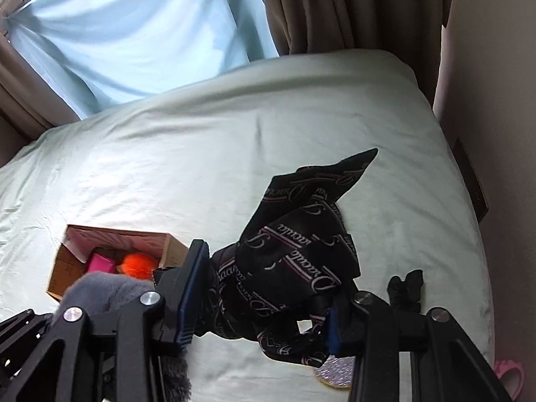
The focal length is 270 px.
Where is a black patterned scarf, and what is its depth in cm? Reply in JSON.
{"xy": [297, 253], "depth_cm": 8.5}
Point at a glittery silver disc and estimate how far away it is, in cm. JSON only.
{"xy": [334, 371], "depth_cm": 28.4}
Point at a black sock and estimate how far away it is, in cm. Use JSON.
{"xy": [406, 289], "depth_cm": 31.1}
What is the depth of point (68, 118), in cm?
118.4
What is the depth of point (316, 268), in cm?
8.1
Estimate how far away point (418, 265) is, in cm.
34.4
